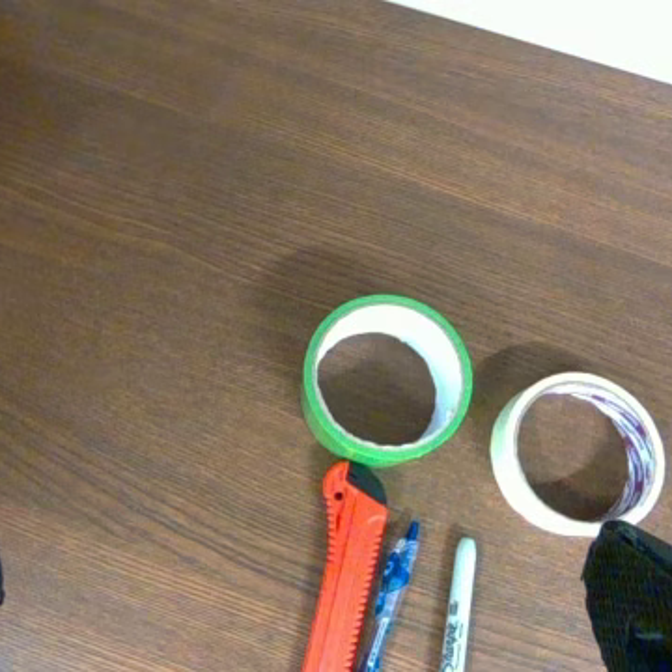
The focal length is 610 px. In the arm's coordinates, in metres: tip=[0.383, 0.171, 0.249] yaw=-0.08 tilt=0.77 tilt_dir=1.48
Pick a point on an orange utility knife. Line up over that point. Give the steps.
Orange utility knife: pixel (342, 572)
Spot straight below the gripper: (288, 541)
Offset right in the image ≈ 0.029 m
Offset up in the image ≈ -0.015 m
Image right, in the arm's axes = (cos(yaw), sin(yaw)) = (cos(-0.08), sin(-0.08)) = (0.997, -0.080)
Image up, in the arm's axes = (-sin(yaw), cos(yaw)) = (0.080, 0.997)
Move = offset right * image right + offset up * image up = 0.029 * (0.997, -0.080) + (-0.015) * (0.080, 0.997) = (0.028, -0.017) m
New position = tip + move = (0.383, 0.171) + (0.028, -0.017) = (0.411, 0.154) m
Distance to move = sqrt(0.028^2 + (-0.017)^2) = 0.033 m
Lined up before the move (within 0.02 m)? 0.033 >= 0.02, so no
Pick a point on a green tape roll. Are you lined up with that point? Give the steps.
Green tape roll: pixel (389, 379)
Spot straight below the gripper: (288, 541)
Offset right in the image ≈ 0.061 m
Offset up in the image ≈ 0.095 m
Image right, in the arm's axes = (cos(yaw), sin(yaw)) = (cos(-0.08), sin(-0.08)) = (0.997, -0.080)
Image up, in the arm's axes = (-sin(yaw), cos(yaw)) = (0.080, 0.997)
Move = offset right * image right + offset up * image up = 0.061 * (0.997, -0.080) + 0.095 * (0.080, 0.997) = (0.068, 0.090) m
New position = tip + move = (0.383, 0.171) + (0.068, 0.090) = (0.451, 0.261) m
Distance to move = sqrt(0.068^2 + 0.090^2) = 0.113 m
Lined up (within 0.02 m)? 0.113 >= 0.02, so no
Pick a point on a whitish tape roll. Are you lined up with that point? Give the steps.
Whitish tape roll: pixel (577, 454)
Spot straight below the gripper: (288, 541)
Offset right in the image ≈ 0.172 m
Offset up in the image ≈ 0.051 m
Image right, in the arm's axes = (cos(yaw), sin(yaw)) = (cos(-0.08), sin(-0.08)) = (0.997, -0.080)
Image up, in the arm's axes = (-sin(yaw), cos(yaw)) = (0.080, 0.997)
Move = offset right * image right + offset up * image up = 0.172 * (0.997, -0.080) + 0.051 * (0.080, 0.997) = (0.176, 0.037) m
New position = tip + move = (0.383, 0.171) + (0.176, 0.037) = (0.559, 0.208) m
Distance to move = sqrt(0.176^2 + 0.037^2) = 0.180 m
Lined up (within 0.02 m)? 0.180 >= 0.02, so no
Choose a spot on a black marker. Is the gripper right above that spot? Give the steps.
Black marker: pixel (458, 607)
Spot straight below the gripper: (288, 541)
Offset right in the image ≈ 0.092 m
Offset up in the image ≈ -0.033 m
Image right, in the arm's axes = (cos(yaw), sin(yaw)) = (cos(-0.08), sin(-0.08)) = (0.997, -0.080)
Image up, in the arm's axes = (-sin(yaw), cos(yaw)) = (0.080, 0.997)
Move = offset right * image right + offset up * image up = 0.092 * (0.997, -0.080) + (-0.033) * (0.080, 0.997) = (0.089, -0.040) m
New position = tip + move = (0.383, 0.171) + (0.089, -0.040) = (0.472, 0.131) m
Distance to move = sqrt(0.089^2 + (-0.040)^2) = 0.098 m
Lined up (within 0.02 m)? 0.098 >= 0.02, so no
